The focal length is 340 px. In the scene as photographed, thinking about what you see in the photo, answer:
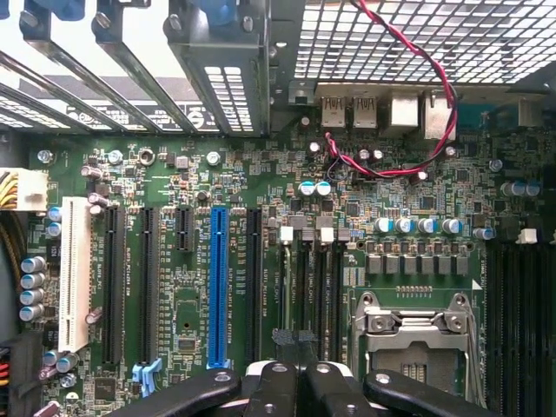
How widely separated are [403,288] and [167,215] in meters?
0.149

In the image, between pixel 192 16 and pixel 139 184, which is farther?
pixel 139 184

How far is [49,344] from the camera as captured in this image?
0.646ft

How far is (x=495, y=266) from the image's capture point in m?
0.204

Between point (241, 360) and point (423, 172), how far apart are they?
0.504 feet

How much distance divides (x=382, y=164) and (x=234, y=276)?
0.366 feet

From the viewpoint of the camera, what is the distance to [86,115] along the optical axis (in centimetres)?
18.1

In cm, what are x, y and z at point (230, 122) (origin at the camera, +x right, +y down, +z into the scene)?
(-2.4, -4.6, 17.7)

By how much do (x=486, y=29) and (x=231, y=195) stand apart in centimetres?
14.3

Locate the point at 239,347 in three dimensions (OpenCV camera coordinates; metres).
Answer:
(-0.023, 0.081, 0.203)

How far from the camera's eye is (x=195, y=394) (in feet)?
0.263

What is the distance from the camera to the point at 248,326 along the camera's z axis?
0.655 ft

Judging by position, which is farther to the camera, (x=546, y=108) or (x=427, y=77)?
(x=546, y=108)

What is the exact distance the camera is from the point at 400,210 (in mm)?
206

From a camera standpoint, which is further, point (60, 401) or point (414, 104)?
point (60, 401)

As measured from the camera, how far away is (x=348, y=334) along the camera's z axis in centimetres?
20.3

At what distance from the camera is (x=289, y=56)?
14.4 cm

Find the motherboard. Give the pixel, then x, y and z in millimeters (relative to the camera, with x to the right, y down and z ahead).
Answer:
[174, 166], at (-62, -28, 205)
